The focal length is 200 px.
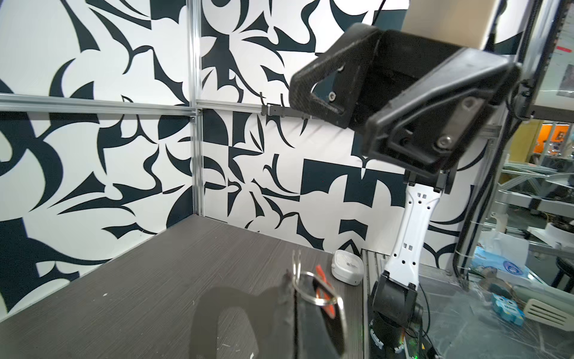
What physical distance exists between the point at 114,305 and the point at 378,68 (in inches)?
26.48

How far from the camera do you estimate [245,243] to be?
0.716 m

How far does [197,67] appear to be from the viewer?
0.797 m

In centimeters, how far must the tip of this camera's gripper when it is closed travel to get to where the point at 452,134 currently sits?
11.5

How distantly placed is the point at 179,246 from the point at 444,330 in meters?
0.773

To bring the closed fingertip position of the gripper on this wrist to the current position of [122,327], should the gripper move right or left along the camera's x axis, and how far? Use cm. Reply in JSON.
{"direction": "left", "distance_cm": 35.7}

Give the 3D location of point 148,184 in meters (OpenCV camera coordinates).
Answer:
(-0.512, 0.043, 0.700)

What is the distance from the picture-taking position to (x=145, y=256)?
615 mm

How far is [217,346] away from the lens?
398 millimetres

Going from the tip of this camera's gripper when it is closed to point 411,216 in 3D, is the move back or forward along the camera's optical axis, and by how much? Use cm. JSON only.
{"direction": "forward", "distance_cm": 31.5}

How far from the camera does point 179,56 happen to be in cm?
73.9

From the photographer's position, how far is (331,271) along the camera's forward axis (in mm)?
606

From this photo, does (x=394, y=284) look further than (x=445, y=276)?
No

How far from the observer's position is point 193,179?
2.910 feet

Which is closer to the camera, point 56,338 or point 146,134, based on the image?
point 56,338

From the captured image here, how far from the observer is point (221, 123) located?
823 mm

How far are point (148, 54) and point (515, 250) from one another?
4.300 ft

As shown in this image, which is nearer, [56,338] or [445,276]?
[56,338]

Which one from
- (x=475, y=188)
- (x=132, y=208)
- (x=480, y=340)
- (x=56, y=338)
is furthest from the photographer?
(x=132, y=208)

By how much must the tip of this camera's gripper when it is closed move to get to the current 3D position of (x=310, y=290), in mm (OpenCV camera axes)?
(7, -7, -14)

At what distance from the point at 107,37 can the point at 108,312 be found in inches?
24.90

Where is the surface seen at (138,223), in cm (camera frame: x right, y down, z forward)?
(-53.2, 16.7, 68.5)

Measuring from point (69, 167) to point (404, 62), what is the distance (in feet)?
2.419

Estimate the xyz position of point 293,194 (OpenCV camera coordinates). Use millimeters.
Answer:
(-1, 82, 784)

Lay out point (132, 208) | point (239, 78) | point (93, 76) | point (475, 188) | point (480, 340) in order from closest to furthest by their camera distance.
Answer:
point (480, 340), point (93, 76), point (475, 188), point (132, 208), point (239, 78)

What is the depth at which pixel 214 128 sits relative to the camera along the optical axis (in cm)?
83.9

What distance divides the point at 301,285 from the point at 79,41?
2.407ft
